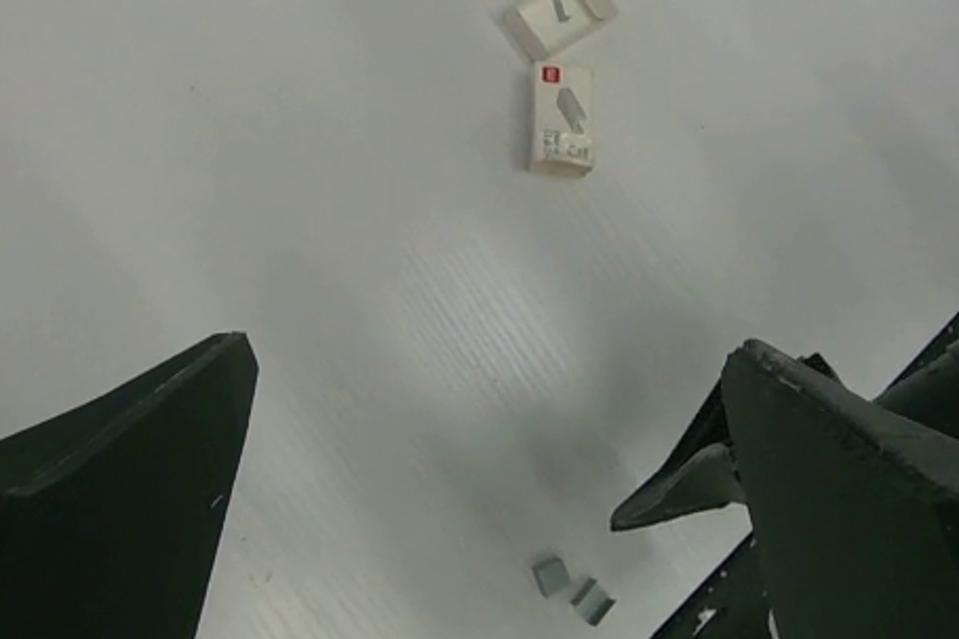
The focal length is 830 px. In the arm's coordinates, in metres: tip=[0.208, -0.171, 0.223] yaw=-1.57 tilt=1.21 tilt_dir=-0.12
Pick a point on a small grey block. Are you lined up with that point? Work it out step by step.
Small grey block: pixel (549, 570)
Where the gripper would land if it went straight down: (334, 451)
Gap right in the image ≈ 0.094 m
Gap up in the image ≈ -0.047 m
Image right, in the arm's axes = (cos(yaw), sin(yaw)) = (cos(-1.57), sin(-1.57)) = (0.001, -1.000)
Image up, in the arm's axes = (-sin(yaw), cos(yaw)) = (1.000, 0.001)
Move = gap right × image right + gap up × image up = 0.094 × (0.001, -1.000) + (-0.047) × (1.000, 0.001) = (-0.047, -0.094) m
Goal = tip + move = (0.208, -0.171) + (-0.047, -0.094) = (0.161, -0.265) m
Distance to move = √((-0.047)² + (-0.094)²) = 0.105 m
Lined up (within 0.02 m)? 0.105 ≥ 0.02, so no
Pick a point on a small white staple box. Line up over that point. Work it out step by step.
Small white staple box: pixel (563, 89)
Where the gripper would land if it went straight down: (334, 451)
Gap right in the image ≈ 0.098 m
Gap up in the image ≈ 0.172 m
Image right, in the arm's axes = (cos(yaw), sin(yaw)) = (cos(-1.57), sin(-1.57)) = (0.001, -1.000)
Image up, in the arm's axes = (-sin(yaw), cos(yaw)) = (1.000, 0.001)
Move = gap right × image right + gap up × image up = 0.098 × (0.001, -1.000) + 0.172 × (1.000, 0.001) = (0.172, -0.098) m
Goal = tip + move = (0.208, -0.171) + (0.172, -0.098) = (0.380, -0.269) m
Distance to move = √(0.172² + (-0.098)²) = 0.198 m
Lined up to begin with (within 0.02 m)? 0.198 ≥ 0.02, so no
